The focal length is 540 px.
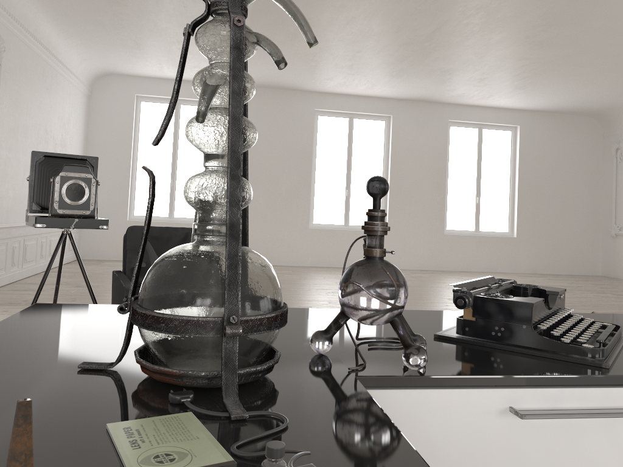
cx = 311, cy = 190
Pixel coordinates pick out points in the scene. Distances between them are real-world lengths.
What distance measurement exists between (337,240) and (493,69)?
4798 millimetres

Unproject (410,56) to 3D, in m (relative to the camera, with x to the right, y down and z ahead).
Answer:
(1.64, -2.22, 8.89)

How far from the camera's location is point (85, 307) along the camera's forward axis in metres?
1.24

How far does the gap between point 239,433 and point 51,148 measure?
9197mm

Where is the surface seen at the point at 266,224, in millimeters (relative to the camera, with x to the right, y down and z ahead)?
(-961, 735, 11562)

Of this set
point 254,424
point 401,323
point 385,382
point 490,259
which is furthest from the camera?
point 490,259

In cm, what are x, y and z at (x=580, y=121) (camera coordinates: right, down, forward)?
(648, -167, 1294)

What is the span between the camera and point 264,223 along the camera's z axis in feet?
37.9

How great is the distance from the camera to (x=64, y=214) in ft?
13.0

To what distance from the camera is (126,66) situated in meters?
10.4

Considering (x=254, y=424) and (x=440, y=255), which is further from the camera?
(x=440, y=255)

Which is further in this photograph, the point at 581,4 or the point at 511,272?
the point at 511,272

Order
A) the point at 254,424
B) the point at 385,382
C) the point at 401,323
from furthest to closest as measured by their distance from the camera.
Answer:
the point at 401,323
the point at 385,382
the point at 254,424

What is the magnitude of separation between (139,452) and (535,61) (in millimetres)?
9462

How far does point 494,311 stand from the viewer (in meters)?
1.05

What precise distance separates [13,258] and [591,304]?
821 centimetres

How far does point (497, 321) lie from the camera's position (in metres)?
1.05

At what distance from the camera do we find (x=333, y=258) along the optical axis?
11788mm

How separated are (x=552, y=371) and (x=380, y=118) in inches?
455

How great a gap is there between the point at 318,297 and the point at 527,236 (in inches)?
284

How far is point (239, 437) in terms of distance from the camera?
57 cm

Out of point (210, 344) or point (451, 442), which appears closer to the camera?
point (210, 344)

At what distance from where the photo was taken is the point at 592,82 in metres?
9.96
